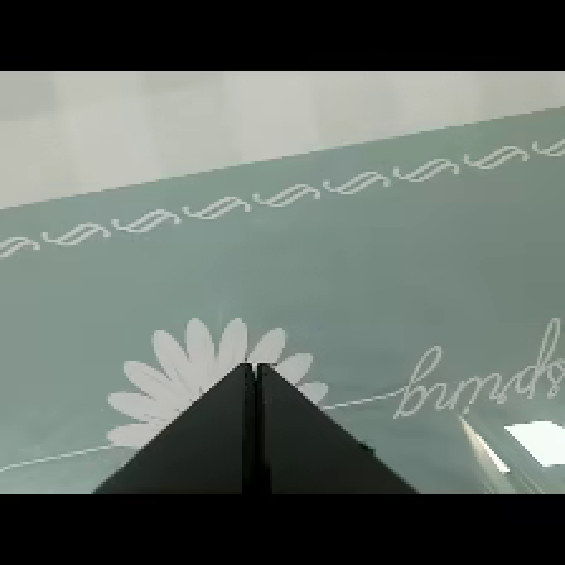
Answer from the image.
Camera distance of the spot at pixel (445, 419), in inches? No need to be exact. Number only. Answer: 13
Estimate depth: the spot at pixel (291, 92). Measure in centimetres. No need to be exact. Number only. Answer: 29
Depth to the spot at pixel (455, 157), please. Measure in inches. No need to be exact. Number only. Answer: 12
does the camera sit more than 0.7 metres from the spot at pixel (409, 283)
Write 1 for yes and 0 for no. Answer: 0
